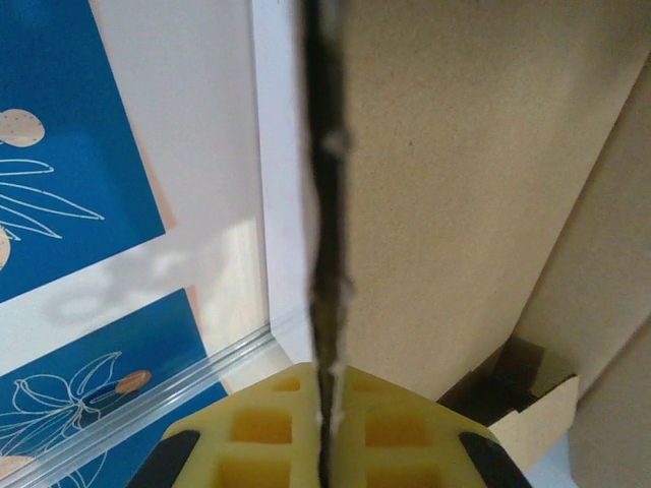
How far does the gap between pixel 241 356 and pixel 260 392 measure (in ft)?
2.650

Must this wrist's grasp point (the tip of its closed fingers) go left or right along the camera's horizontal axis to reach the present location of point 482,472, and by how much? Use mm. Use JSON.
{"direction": "right", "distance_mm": 20}

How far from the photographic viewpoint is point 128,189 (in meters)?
0.449

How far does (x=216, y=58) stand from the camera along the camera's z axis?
0.411 meters

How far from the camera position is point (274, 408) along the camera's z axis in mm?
72

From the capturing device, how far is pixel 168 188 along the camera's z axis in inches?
18.96

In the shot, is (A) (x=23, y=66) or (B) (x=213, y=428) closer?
(B) (x=213, y=428)

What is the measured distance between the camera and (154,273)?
56.0cm

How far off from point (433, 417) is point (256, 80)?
0.408m

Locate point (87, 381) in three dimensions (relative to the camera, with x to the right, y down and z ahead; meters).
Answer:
(-0.371, 0.217, 0.624)

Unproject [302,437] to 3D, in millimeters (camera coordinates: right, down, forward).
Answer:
(-3, 31, 63)

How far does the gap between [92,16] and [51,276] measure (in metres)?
0.291

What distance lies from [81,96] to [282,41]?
0.188 meters

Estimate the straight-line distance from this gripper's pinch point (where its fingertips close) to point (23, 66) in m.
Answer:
0.375

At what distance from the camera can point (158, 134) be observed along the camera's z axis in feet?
1.404

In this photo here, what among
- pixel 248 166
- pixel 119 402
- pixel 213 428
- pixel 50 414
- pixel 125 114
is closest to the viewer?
pixel 213 428

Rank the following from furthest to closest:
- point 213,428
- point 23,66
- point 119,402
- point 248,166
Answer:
point 119,402 → point 248,166 → point 23,66 → point 213,428

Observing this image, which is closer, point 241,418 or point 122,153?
point 241,418

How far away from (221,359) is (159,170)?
491mm

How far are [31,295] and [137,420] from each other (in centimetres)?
38.8

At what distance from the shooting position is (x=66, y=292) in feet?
1.602

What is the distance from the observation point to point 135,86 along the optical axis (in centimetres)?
38.1

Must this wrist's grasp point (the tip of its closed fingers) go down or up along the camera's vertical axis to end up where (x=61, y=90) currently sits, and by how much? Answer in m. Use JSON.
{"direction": "up", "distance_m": 0.167}

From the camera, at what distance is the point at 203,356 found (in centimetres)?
79.5

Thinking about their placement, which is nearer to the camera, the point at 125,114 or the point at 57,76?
the point at 57,76

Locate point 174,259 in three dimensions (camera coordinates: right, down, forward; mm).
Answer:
(-212, 22, 567)

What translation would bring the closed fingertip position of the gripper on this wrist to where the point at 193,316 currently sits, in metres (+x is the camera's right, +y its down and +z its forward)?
(-0.224, 0.091, 0.590)
